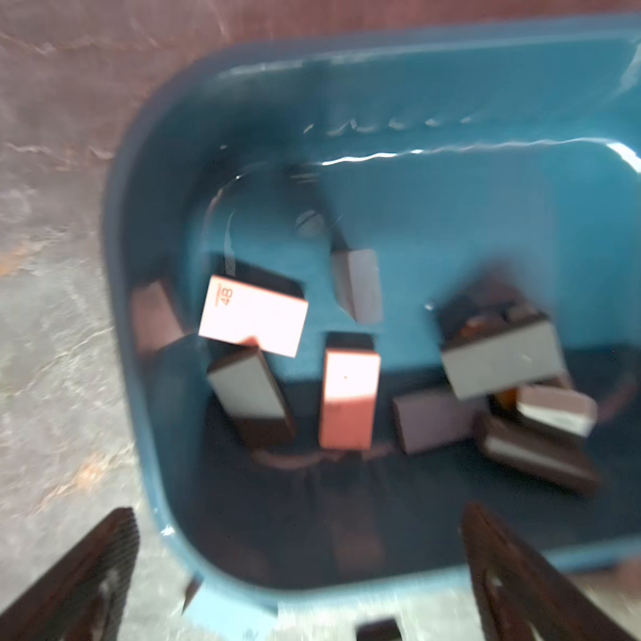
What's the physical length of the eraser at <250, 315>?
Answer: 4.4 centimeters
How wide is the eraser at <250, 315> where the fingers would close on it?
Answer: 2.4 centimeters
